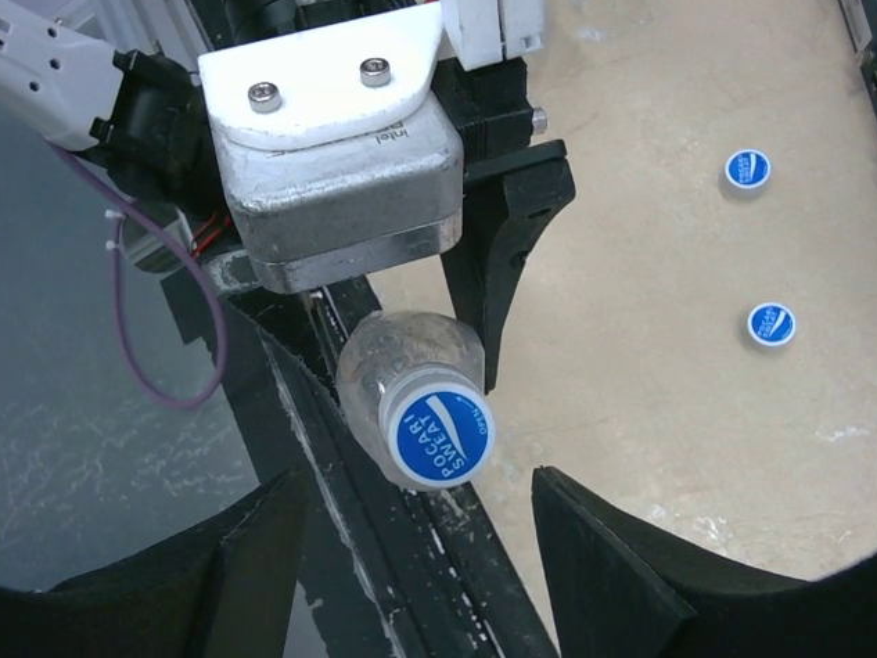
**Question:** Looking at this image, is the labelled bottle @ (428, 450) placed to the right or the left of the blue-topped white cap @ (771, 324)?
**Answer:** left

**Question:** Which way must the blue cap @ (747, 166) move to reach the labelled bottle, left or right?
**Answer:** left

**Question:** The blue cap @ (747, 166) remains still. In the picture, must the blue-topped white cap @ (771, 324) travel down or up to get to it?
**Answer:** up

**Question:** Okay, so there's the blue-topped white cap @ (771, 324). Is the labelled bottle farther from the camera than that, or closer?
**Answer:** closer

